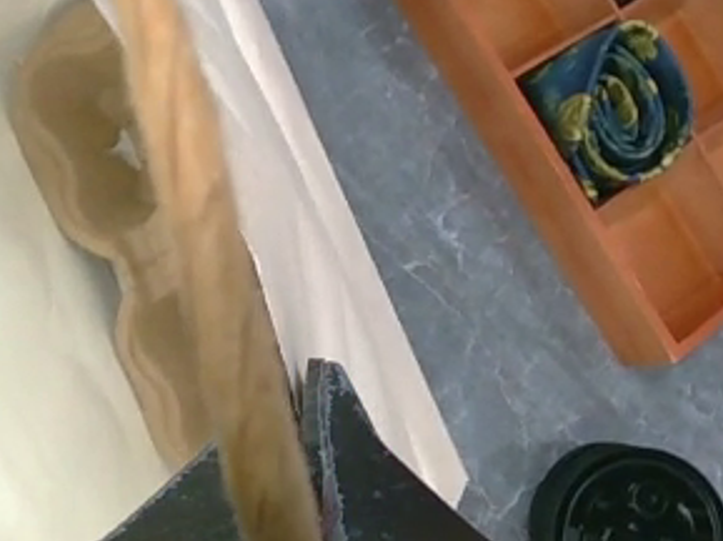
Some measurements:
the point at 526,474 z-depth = 53.7 cm
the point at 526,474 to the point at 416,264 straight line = 12.8 cm
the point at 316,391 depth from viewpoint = 12.5 cm
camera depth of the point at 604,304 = 54.7 cm
